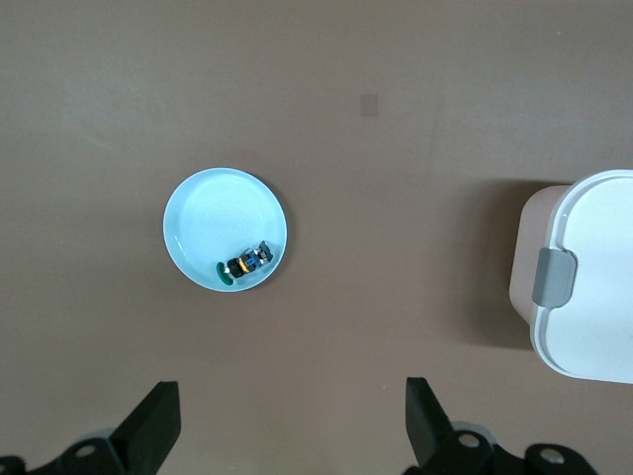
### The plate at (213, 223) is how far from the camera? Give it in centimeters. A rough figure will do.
58 cm

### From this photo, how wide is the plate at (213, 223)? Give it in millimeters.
187 mm

